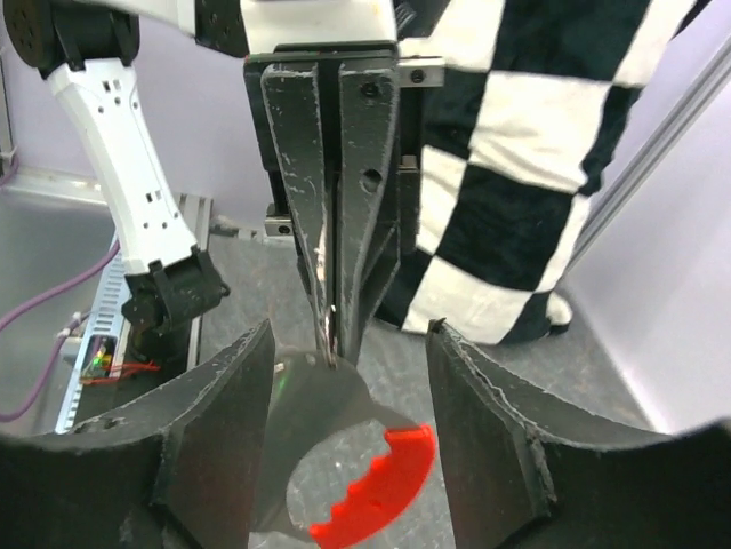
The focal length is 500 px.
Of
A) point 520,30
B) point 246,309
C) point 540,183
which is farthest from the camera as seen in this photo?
point 246,309

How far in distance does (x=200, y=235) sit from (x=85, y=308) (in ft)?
0.69

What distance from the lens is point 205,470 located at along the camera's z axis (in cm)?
8.3

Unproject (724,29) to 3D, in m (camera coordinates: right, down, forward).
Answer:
(0.545, -0.372, 0.756)

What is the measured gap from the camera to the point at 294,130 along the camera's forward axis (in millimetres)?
189

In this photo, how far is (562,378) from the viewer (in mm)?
802

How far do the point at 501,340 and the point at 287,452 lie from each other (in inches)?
24.39

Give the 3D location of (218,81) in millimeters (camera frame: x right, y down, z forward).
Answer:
(-206, -270, 686)

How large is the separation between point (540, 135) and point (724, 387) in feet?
1.58

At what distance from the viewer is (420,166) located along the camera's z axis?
9.02 inches

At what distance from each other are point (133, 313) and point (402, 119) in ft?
1.28

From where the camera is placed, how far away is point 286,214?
251 millimetres

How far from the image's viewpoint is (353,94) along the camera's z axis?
0.18 m

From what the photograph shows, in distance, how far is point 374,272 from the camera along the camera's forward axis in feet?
0.78

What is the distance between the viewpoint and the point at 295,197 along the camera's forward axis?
0.20 metres

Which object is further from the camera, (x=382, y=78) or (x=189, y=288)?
(x=189, y=288)

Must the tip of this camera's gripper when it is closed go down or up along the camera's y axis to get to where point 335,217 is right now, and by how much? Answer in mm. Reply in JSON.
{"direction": "up", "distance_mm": 40}

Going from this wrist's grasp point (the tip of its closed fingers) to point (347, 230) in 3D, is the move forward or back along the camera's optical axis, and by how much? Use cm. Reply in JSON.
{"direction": "forward", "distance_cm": 4.6}

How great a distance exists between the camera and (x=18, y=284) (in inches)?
22.77

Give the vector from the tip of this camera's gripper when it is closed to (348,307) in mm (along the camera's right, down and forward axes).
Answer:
(-2, -4, 45)

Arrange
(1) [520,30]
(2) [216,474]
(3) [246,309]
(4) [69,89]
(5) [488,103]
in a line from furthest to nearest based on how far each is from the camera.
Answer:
(3) [246,309], (5) [488,103], (1) [520,30], (4) [69,89], (2) [216,474]

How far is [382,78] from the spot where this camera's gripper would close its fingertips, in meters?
0.09

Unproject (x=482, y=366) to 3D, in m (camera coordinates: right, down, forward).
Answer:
(0.025, 0.020, 0.106)

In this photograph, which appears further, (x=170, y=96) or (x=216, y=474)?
(x=170, y=96)

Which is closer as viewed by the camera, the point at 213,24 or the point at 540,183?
the point at 213,24

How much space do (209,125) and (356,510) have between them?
0.64 metres

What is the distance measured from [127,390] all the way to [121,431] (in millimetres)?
521
